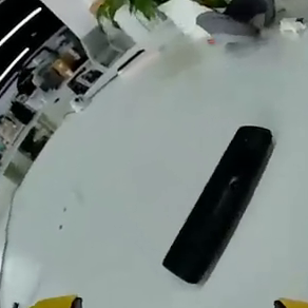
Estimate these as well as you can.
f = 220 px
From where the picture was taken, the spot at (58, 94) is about 89 inches away.
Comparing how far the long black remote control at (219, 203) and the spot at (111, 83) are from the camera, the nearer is the long black remote control at (219, 203).
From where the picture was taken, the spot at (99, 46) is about 84 inches away.
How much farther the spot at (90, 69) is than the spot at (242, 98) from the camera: 78 inches.
